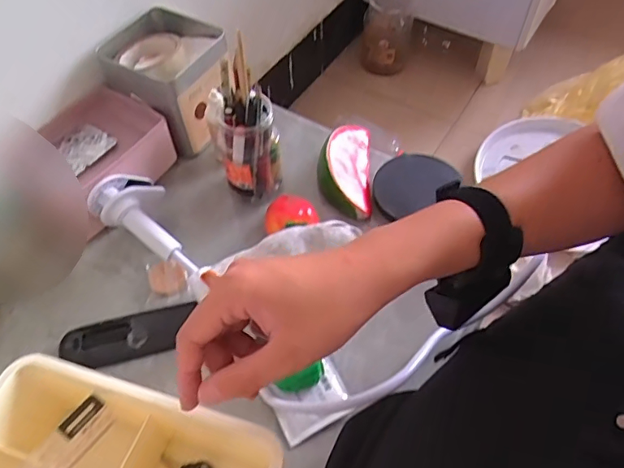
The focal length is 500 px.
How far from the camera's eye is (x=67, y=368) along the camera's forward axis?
40.8 cm

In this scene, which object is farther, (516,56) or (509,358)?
(516,56)

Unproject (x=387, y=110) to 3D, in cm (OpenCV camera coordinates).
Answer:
(16.5, -26.9, 108.1)

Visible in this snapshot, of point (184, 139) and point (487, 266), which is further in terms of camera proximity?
point (184, 139)

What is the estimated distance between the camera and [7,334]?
53.5cm

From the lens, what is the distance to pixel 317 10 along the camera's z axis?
97.2cm

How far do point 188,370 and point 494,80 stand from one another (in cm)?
97.9

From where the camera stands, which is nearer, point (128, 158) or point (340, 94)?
point (128, 158)

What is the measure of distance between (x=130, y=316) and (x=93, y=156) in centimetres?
20.7

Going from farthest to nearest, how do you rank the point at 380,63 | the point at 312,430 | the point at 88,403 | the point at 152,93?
the point at 380,63, the point at 152,93, the point at 312,430, the point at 88,403

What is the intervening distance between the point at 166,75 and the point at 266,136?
5.67 inches

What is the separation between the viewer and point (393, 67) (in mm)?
1105

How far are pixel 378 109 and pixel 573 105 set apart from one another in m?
0.391

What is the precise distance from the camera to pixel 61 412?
462mm

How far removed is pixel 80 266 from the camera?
585 mm

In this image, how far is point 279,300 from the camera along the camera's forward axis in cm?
30.4

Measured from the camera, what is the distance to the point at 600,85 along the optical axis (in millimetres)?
918

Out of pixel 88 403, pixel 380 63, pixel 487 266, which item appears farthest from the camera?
pixel 380 63

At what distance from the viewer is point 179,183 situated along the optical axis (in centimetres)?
65.0

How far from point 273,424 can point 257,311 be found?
0.221 metres

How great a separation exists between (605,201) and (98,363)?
0.475 metres

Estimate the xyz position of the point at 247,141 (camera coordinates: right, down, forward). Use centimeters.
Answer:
(-7.0, -10.0, 54.6)

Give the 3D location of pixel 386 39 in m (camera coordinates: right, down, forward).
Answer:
(0.156, -0.409, 1.047)
